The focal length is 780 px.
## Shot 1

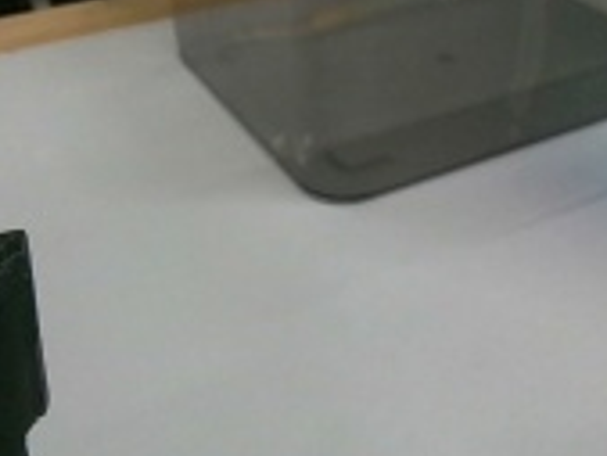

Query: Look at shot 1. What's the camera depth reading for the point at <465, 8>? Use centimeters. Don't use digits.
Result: Twenty-six centimetres
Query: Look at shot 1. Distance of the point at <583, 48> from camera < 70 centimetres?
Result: Yes
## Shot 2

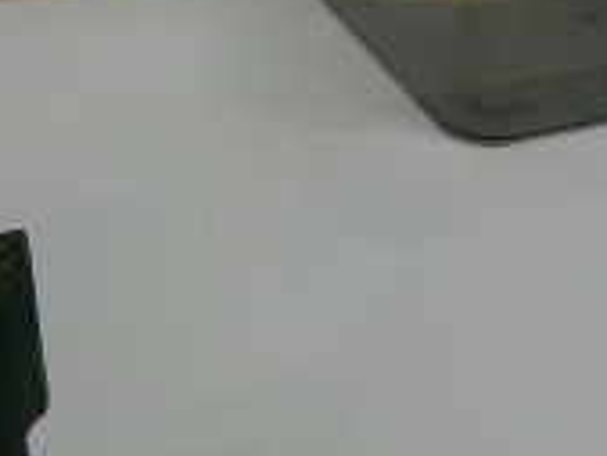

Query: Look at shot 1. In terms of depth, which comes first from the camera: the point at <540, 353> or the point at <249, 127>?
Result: The point at <540, 353>
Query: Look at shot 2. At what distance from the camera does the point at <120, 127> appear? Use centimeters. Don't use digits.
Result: Thirty centimetres
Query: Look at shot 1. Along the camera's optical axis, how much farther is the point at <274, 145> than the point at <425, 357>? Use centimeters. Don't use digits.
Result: Eight centimetres
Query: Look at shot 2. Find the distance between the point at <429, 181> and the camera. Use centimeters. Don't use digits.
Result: Twenty-six centimetres
